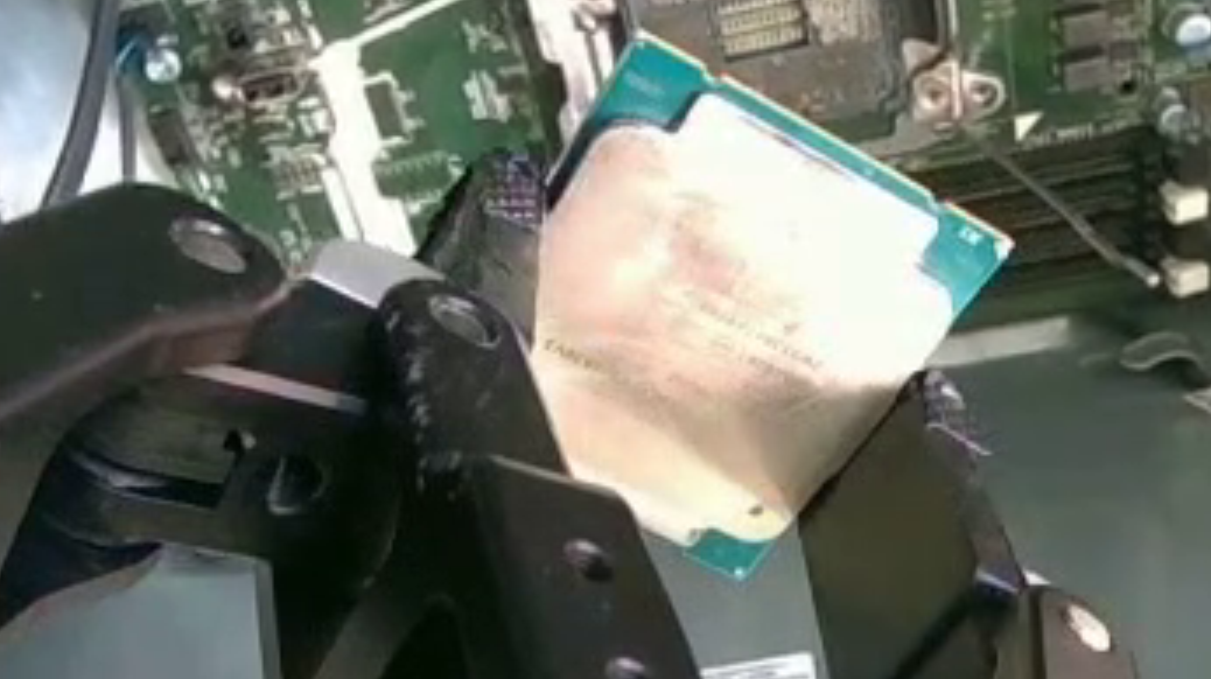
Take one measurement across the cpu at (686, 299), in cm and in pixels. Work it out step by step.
Real size ≈ 4.2 cm
Edge pixels: (544, 217), (883, 414)
Size in the image = sqrt((883 - 544)^2 + (414 - 217)^2) = 392 px
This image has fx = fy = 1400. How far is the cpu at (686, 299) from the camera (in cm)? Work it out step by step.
Distance = focal length * real size / size in the image = 1400 * 4.2 / 392 = 15.0 cm
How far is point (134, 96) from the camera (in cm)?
32.2
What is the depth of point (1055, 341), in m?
0.348
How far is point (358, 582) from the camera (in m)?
0.106
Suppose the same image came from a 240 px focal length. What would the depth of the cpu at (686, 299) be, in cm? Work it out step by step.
Distance = focal length * real size / size in the image = 240 * 4.2 / 392 = 2.6 cm
